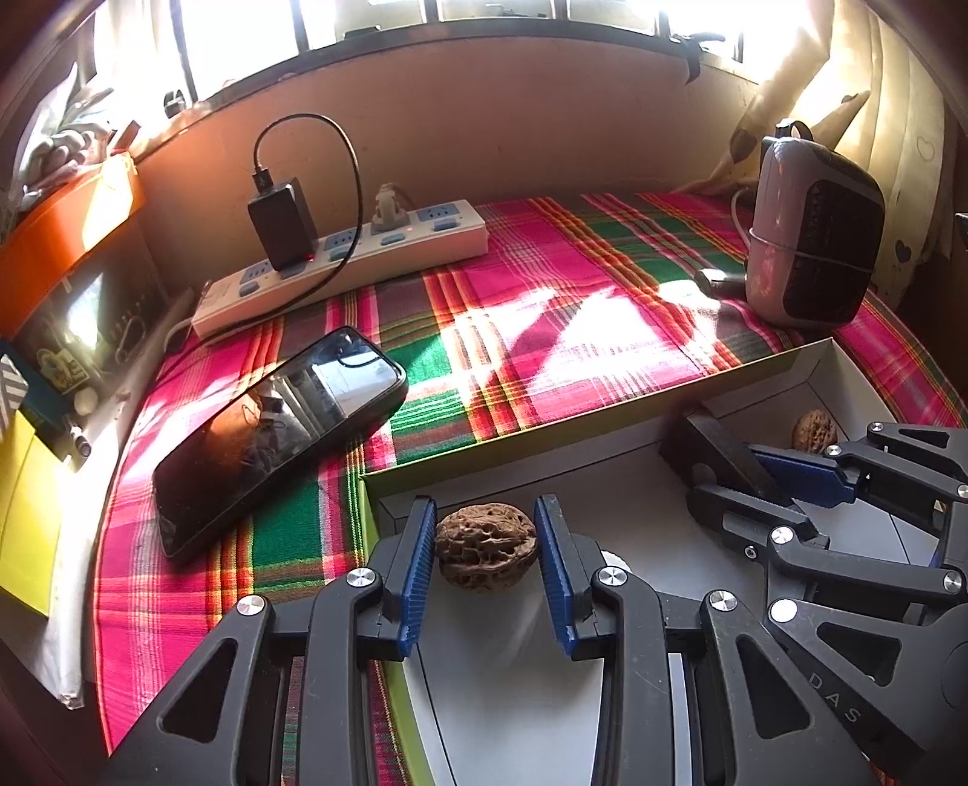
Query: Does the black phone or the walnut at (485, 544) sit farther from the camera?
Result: Farther: the black phone
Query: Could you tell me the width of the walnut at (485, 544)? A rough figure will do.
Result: About 1 inch across.
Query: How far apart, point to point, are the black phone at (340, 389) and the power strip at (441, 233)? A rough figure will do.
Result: I get 6 inches.
